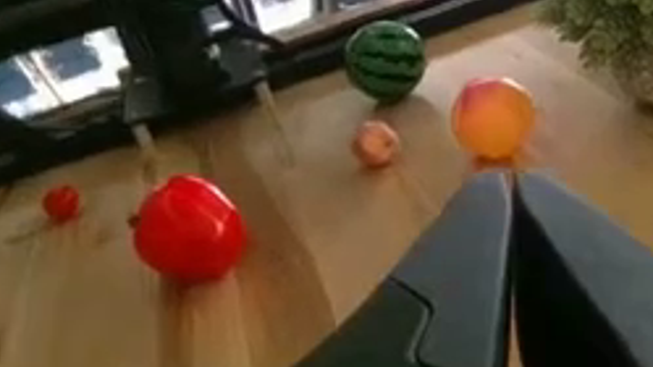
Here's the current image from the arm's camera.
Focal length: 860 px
Supposing the image were spun a quarter turn twice, would the small red tomato at (61, 203) lie to the left or right of the red fruit at (190, 226)? Answer: right
A speaker who always confuses left and right asks for 'the left one' of the red fruit at (190, 226) and the small red tomato at (61, 203) in this picture. Which do they actually want, the small red tomato at (61, 203) or the red fruit at (190, 226)? Answer: the red fruit
